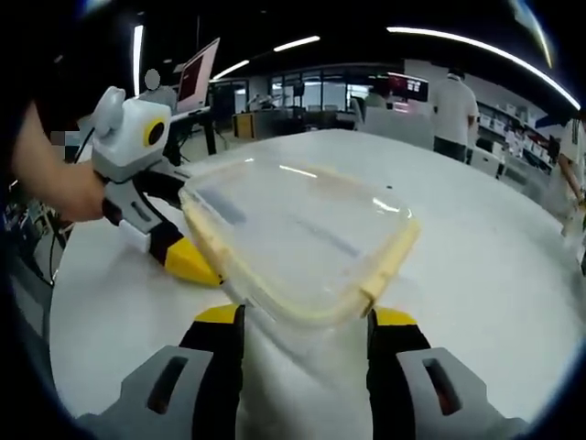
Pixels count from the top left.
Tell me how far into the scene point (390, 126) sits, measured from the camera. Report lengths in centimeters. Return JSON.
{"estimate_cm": 96.9}

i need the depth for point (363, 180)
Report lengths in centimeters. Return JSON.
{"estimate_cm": 33.3}

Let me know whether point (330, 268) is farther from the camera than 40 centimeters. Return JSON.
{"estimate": false}

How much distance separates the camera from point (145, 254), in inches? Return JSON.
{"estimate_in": 6.9}

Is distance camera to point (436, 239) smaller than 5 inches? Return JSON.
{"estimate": false}

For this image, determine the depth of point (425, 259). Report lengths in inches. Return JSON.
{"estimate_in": 6.6}

